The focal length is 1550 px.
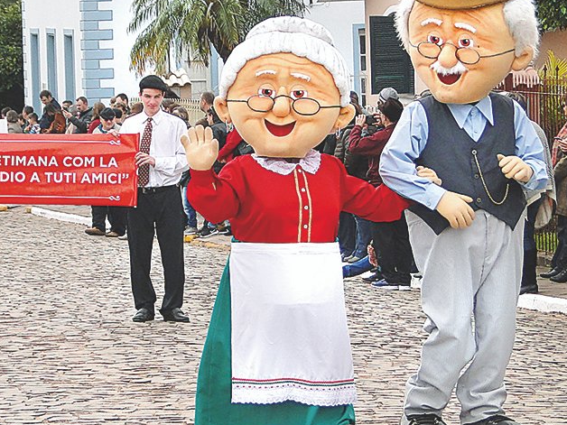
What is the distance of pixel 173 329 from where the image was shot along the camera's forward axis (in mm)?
12265

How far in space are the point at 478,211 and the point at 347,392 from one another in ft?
3.43

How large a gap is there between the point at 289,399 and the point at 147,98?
228 inches

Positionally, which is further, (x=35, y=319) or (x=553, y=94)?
(x=553, y=94)

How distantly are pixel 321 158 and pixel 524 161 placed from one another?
3.17ft

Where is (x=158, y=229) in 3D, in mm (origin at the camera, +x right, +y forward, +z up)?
(-1027, 12677, -141)

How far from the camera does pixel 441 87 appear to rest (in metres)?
7.40

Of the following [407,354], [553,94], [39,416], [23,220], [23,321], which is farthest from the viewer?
[23,220]

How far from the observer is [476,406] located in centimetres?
731

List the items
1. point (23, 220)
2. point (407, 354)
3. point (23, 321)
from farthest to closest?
point (23, 220) → point (23, 321) → point (407, 354)

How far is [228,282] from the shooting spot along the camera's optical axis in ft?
23.9

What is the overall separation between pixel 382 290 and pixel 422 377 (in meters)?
8.00

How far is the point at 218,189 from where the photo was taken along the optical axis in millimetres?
7079

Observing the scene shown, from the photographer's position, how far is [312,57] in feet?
24.1

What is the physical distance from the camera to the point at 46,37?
151 ft

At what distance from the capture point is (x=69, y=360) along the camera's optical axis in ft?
35.4

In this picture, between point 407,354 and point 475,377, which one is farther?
point 407,354

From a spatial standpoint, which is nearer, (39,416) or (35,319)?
(39,416)

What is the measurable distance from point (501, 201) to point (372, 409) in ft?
6.23

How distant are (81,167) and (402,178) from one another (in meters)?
7.47

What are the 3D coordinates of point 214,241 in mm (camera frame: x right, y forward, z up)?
(-930, 20796, -389)

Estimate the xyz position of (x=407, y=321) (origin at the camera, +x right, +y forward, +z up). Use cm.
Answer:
(102, 1278, -90)

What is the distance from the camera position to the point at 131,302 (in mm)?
14154
